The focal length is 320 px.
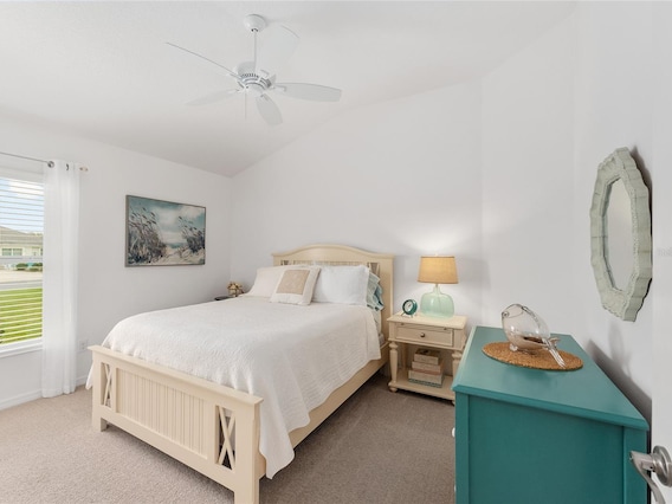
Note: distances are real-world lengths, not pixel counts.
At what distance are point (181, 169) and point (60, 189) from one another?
1.35m

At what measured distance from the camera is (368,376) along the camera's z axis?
115 inches

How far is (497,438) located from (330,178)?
10.4 feet

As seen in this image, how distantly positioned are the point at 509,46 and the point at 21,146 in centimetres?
410

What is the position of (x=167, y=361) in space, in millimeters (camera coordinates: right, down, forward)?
(-1037, 671, 1907)

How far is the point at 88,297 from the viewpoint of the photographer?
3.00 m

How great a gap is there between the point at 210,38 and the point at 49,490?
290 centimetres

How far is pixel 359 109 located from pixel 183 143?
1.99 meters

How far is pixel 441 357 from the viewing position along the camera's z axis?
3098mm

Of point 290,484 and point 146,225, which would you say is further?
point 146,225

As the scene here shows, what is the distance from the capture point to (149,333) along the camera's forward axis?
2.05m

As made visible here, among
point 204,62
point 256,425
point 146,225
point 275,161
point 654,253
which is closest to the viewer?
point 654,253

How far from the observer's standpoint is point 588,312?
5.87 ft

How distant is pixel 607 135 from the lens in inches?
59.3

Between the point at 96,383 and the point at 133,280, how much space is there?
4.72 feet

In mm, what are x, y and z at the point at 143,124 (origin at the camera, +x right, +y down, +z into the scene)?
(-1858, -1226, 2986)

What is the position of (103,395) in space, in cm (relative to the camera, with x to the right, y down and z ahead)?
(-167, 103, 220)

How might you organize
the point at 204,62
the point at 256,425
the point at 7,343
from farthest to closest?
the point at 7,343 > the point at 204,62 > the point at 256,425

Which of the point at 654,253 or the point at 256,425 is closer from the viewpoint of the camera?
the point at 654,253

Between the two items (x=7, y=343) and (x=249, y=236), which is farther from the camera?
(x=249, y=236)

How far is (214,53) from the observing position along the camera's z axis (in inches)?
90.8

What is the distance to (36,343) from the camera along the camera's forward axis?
2.70 meters

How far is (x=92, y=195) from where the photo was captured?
9.99 ft
